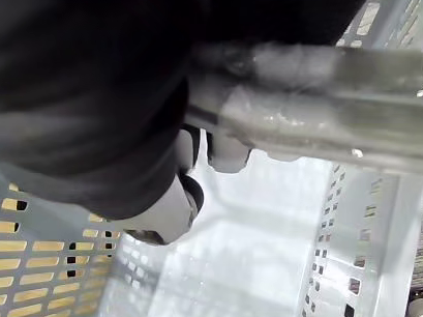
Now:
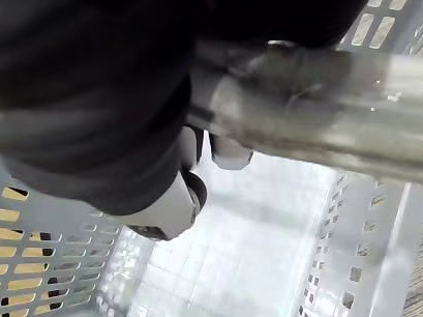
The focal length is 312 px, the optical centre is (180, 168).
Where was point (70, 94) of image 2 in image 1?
on the gripper
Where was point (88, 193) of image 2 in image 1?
on the gripper
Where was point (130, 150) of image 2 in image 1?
on the gripper
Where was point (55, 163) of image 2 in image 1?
on the gripper
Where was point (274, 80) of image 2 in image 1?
on the gripper
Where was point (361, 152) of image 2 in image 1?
on the gripper
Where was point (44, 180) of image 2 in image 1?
on the gripper
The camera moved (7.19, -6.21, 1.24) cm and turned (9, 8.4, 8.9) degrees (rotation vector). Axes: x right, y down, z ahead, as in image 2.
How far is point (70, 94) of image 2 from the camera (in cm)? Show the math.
Same point in image 1: it moves with the camera, so can't triangulate
Depth ≈ 5.1 cm
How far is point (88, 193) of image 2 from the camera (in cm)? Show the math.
Same point in image 1: it moves with the camera, so can't triangulate
Depth ≈ 7.2 cm
